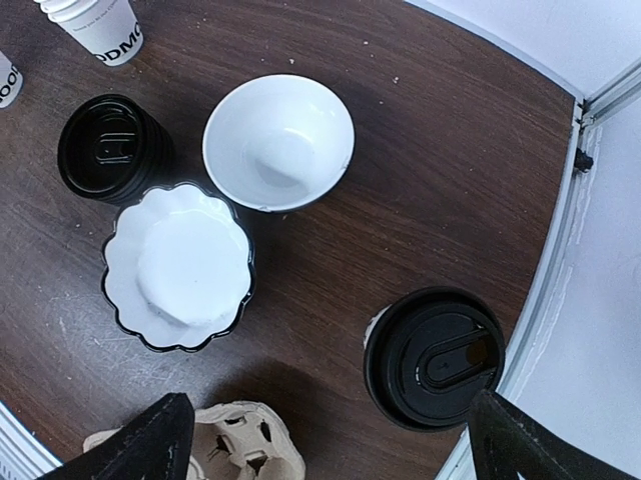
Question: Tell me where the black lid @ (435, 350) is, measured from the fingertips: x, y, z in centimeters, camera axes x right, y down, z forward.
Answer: (5.8, 0.7, 8.0)

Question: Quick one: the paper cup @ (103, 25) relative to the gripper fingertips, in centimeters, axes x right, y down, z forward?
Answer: (-23.6, -27.9, 16.5)

